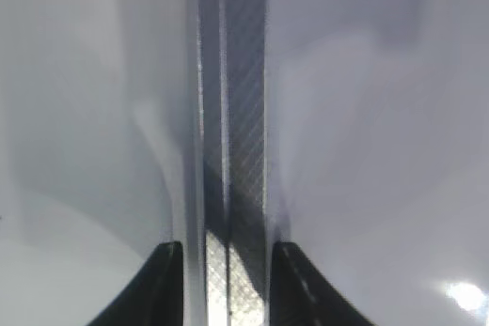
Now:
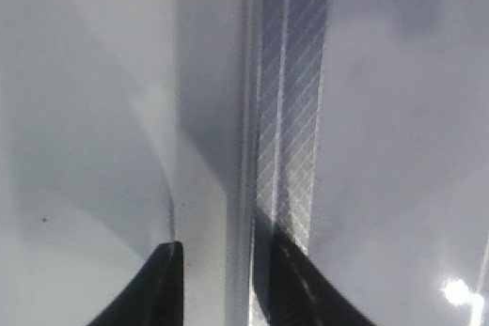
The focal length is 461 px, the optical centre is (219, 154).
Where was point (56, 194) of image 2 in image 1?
[10, 190]
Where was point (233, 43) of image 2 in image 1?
[179, 33]
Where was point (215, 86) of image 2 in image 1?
[164, 76]
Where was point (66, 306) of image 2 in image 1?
[27, 305]
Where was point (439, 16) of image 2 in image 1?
out of view
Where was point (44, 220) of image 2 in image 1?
[0, 217]
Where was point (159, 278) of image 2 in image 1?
on the gripper
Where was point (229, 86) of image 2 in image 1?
[178, 76]
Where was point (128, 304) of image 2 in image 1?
on the gripper
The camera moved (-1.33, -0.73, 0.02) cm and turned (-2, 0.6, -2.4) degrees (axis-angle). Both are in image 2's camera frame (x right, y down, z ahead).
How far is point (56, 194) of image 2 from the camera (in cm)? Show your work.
In image 1: (10, 190)
Lens distortion: small
Without the rotation = (10, 190) rotated by (2, -0.6, 2.4) degrees = (4, 165)
Shift in x = 4 − 56 = -52 px
Pixels from centre = 4 − 219 = -215 px
Depth = (focal length × move right − pixels from centre × move ahead) ÷ shift = (461 × (-1.33) − (-215) × 0.02) ÷ (-52) = (-613.13 − (-4.3)) ÷ (-52) = -608.83 ÷ (-52) = 11.7 cm
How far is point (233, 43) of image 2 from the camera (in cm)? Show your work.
In image 1: (179, 33)
Lens distortion: small
Without the rotation = (179, 33) rotated by (2, -0.6, 2.4) degrees = (179, 14)
Shift in x = 179 − 233 = -54 px
Pixels from centre = 179 − 219 = -40 px
Depth = (focal length × move right − pixels from centre × move ahead) ÷ shift = (461 × (-1.33) − (-40) × 0.02) ÷ (-54) = (-613.13 − (-0.8)) ÷ (-54) = -612.33 ÷ (-54) = 11.3 cm
